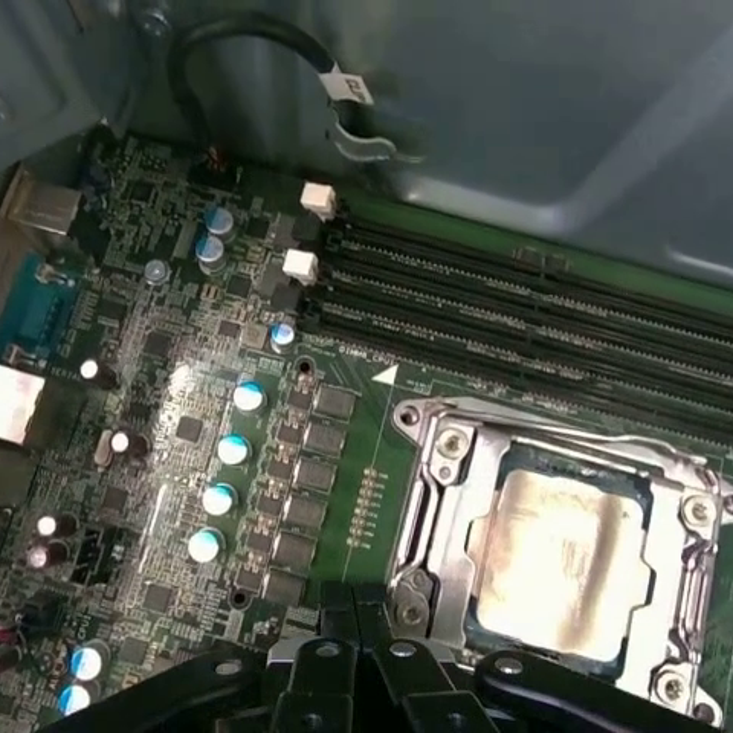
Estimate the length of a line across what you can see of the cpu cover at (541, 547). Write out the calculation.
True size ≈ 8.4 cm
Edge pixels: (404, 517), (711, 586)
Apparent size = √((711 − 404)² + (586 − 517)²) = 315 px
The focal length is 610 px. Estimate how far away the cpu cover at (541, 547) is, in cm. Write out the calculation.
Depth = focal length × true size ÷ apparent size = 610 × 8.4 ÷ 315 = 16.3 cm
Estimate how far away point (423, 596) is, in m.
0.159
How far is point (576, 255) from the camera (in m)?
0.181
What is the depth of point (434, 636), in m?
0.157
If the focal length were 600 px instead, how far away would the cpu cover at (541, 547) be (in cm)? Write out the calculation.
Depth = focal length × true size ÷ apparent size = 600 × 8.4 ÷ 315 = 16.0 cm
